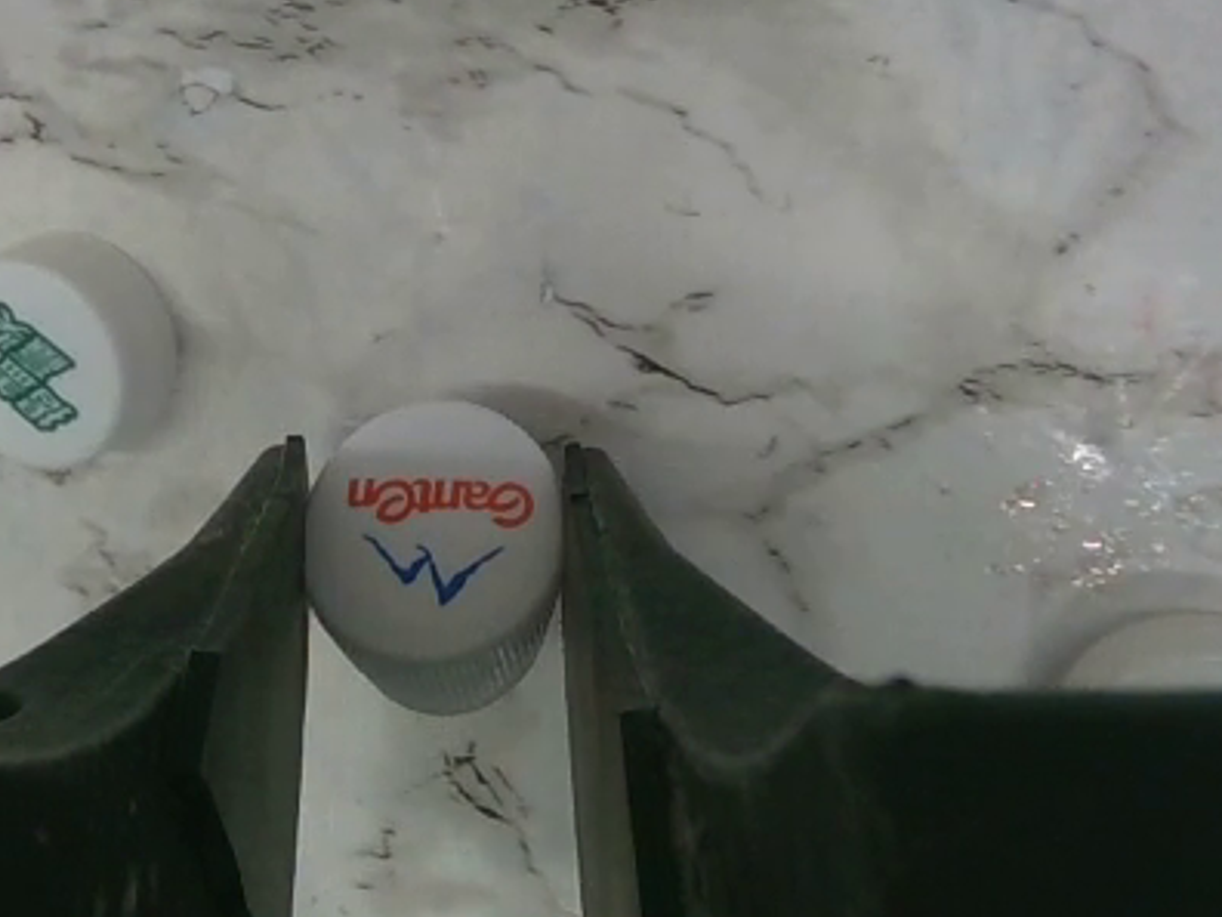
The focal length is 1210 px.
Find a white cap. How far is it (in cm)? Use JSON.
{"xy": [54, 338], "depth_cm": 15.4}
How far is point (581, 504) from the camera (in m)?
0.128
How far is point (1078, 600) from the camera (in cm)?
14.3
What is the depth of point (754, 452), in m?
0.147
